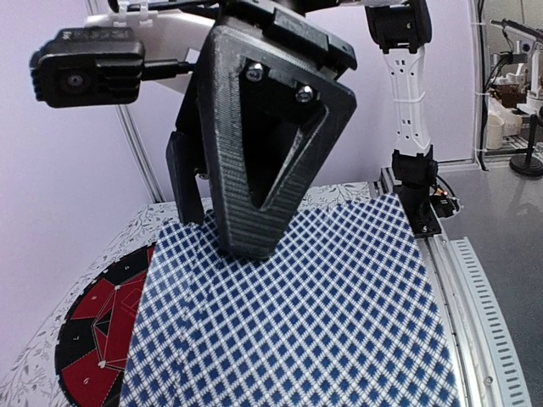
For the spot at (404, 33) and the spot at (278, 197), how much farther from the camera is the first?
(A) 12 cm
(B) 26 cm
B
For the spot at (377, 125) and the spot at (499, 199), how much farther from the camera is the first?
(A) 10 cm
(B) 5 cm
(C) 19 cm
C
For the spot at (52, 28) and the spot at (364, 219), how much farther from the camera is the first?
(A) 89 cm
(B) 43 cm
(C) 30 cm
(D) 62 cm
B
